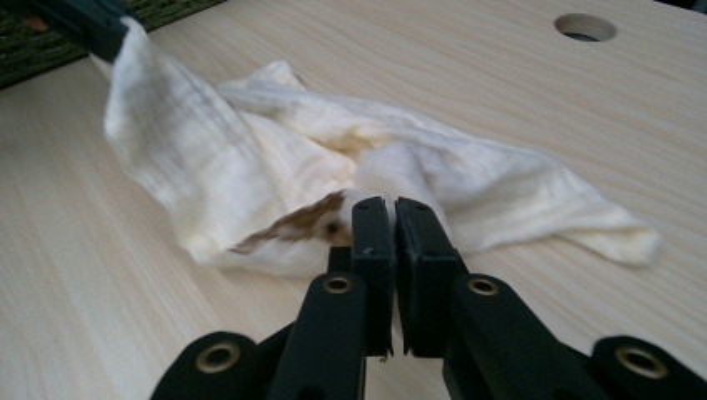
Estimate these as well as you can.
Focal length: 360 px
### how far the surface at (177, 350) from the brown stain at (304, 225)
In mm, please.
about 80 mm

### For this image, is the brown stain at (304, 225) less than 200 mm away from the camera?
yep

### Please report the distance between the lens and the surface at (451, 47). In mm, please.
about 298 mm

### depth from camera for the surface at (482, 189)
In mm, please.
about 169 mm

